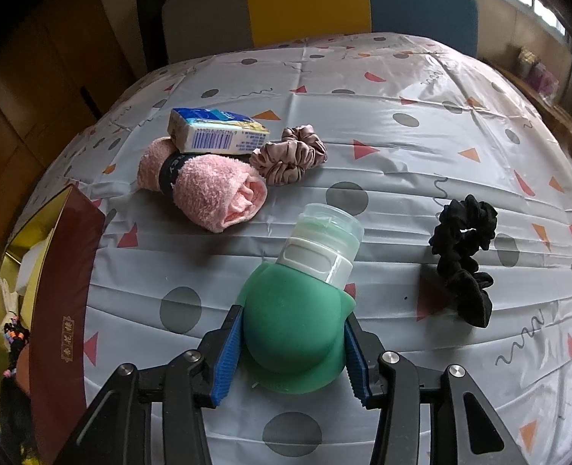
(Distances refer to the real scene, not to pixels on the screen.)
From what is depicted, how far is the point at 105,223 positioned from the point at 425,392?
272 millimetres

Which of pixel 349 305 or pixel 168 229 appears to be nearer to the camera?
pixel 349 305

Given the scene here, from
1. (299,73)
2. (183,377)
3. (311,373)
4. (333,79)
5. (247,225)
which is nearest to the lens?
(183,377)

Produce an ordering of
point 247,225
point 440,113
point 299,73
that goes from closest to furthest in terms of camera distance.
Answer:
point 247,225
point 440,113
point 299,73

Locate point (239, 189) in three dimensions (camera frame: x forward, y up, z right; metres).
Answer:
(0.147, 0.028, -0.030)

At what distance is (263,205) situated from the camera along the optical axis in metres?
0.167

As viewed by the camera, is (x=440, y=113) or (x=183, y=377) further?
(x=440, y=113)

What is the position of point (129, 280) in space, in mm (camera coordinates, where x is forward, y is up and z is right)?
(145, -33, -119)

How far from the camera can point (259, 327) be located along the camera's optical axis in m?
0.094

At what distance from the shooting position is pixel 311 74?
311mm

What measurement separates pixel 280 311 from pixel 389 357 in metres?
0.047

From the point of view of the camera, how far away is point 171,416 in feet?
0.139

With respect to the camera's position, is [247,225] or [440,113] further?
[440,113]

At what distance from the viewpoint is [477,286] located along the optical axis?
0.287 ft

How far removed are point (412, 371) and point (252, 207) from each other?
0.423 ft

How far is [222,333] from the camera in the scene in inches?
3.42

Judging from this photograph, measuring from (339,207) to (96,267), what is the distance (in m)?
0.211

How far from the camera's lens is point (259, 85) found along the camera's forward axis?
0.306m

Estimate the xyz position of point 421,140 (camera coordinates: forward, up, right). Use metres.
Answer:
(0.192, 0.095, 0.134)

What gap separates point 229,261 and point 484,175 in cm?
24.2

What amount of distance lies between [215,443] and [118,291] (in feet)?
0.420

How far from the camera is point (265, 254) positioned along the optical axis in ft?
0.476

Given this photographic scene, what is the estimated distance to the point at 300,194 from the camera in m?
0.169
